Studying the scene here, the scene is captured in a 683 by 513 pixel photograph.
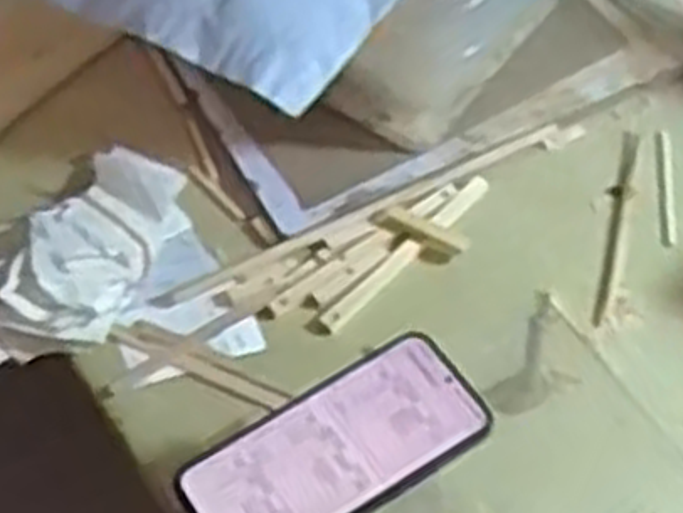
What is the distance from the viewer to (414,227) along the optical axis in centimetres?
88.8

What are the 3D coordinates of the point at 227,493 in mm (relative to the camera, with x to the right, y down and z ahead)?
(-61, 128, 673)

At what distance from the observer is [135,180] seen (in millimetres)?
909

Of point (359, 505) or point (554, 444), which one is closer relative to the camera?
point (359, 505)

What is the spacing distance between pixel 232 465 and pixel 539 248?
0.981 ft

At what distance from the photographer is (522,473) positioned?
2.560 ft

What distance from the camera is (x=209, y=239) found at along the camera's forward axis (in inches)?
35.54

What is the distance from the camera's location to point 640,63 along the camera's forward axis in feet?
3.024

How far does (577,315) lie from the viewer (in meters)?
0.846

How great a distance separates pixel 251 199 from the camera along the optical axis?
914mm

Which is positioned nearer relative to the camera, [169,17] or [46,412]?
[169,17]

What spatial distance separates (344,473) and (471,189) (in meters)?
0.297

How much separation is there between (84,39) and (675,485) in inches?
20.95

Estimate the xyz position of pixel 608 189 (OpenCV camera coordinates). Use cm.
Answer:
(19.0, -4.8, 89.4)

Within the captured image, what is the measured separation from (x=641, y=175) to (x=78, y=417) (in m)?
1.011

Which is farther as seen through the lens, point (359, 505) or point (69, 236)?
point (69, 236)

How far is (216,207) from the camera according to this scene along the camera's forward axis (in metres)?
0.912

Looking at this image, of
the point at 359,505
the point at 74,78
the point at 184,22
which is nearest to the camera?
the point at 359,505

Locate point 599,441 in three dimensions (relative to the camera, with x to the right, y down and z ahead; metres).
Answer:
(0.164, 0.117, 0.790)

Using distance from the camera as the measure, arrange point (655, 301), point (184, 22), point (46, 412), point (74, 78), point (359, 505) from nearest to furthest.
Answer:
point (359, 505), point (184, 22), point (655, 301), point (74, 78), point (46, 412)

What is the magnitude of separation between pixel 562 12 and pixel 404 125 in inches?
6.24

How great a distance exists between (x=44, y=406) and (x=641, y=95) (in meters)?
1.041

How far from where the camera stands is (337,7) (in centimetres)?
74.8
